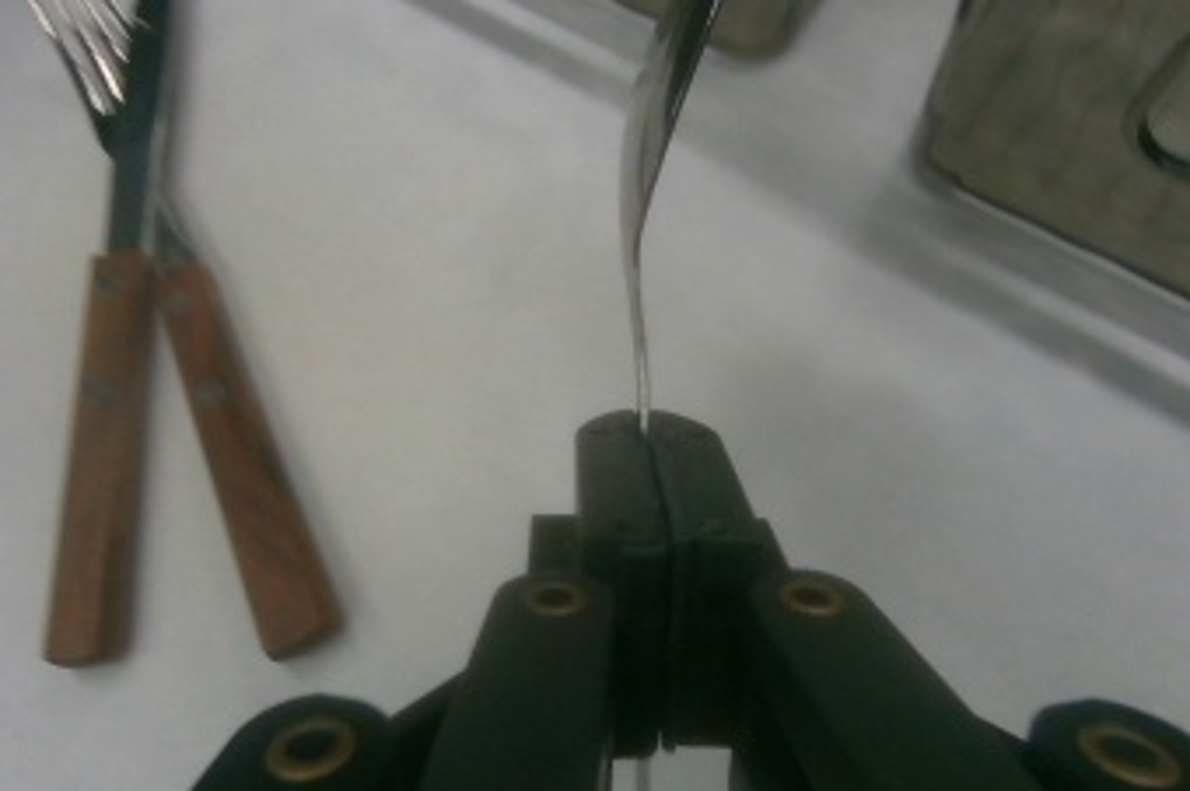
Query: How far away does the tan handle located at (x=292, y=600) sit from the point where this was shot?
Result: ~156 millimetres
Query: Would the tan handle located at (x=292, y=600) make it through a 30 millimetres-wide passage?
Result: yes
